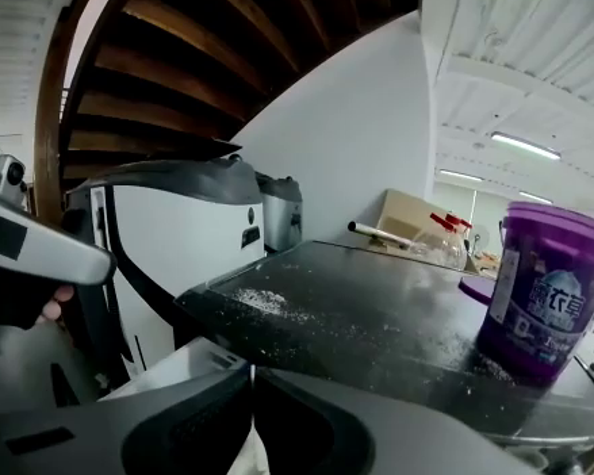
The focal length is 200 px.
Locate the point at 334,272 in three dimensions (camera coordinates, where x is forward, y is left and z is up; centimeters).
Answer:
(38.5, -7.2, -6.5)

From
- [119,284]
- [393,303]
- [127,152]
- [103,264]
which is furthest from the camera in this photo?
[127,152]

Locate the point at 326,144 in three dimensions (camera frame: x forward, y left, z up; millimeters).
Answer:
(1478, -227, 675)

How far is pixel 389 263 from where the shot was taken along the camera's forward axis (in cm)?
50.7

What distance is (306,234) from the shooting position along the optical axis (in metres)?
1.66

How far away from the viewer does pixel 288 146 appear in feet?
5.10

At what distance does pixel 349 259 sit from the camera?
495 millimetres

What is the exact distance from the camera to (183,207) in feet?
1.33

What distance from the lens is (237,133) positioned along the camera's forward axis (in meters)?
1.63

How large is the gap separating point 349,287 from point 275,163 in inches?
58.08

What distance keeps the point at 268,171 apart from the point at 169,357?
1.62m

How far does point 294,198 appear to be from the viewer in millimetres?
1248

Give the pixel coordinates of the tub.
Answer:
[558,291]

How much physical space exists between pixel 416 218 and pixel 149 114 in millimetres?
1781

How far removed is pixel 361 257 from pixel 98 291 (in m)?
0.78

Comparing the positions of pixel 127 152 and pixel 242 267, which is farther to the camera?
pixel 127 152

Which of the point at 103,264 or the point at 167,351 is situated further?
the point at 167,351

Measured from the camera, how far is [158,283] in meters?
0.40
